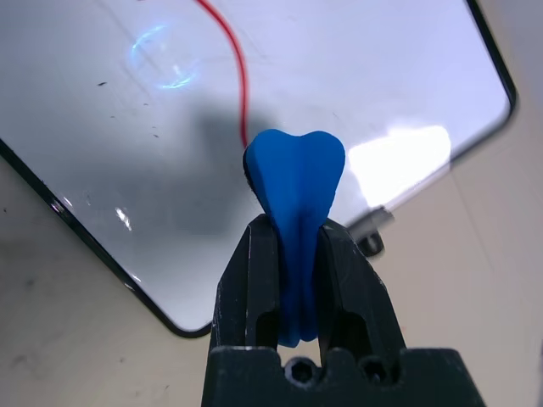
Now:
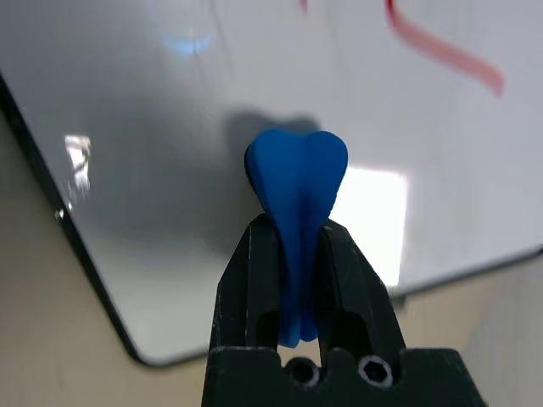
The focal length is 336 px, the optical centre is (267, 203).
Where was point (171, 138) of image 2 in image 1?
[141, 146]
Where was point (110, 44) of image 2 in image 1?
[75, 96]
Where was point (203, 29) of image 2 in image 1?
[131, 58]
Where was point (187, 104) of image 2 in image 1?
[142, 116]
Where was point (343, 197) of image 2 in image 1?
hidden
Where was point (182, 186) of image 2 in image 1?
[163, 178]
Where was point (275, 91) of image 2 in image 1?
[201, 79]
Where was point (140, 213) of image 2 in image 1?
[141, 211]
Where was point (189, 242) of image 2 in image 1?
[187, 222]
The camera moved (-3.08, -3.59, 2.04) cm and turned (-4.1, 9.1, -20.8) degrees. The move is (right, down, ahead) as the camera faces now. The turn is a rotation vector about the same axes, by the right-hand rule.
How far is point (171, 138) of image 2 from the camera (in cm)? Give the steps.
Match in image 1: (141, 146)
Lens distortion: small
Without the rotation = (141, 146) rotated by (4.1, -9.1, 20.8) degrees = (110, 61)
Disparity in y = 61 - 138 = -77 px
Pixels from centre = 61 - 203 = -142 px
Depth = (focal length · move down - pixels from centre · move ahead) / disparity = (336 · (-3.59) - (-142) · 2.04) / (-77) = (-1206.24 - (-289.68)) / (-77) = -916.56 / (-77) = 11.9 cm
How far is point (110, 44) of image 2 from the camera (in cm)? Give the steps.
Match in image 1: (75, 96)
Lens distortion: small
Without the rotation = (75, 96) rotated by (4.1, -9.1, 20.8) degrees = (54, -25)
Disparity in y = -25 - 44 = -69 px
Pixels from centre = -25 - 203 = -228 px
Depth = (focal length · move down - pixels from centre · move ahead) / disparity = (336 · (-3.59) - (-228) · 2.04) / (-69) = (-1206.24 - (-465.12)) / (-69) = -741.12 / (-69) = 10.7 cm
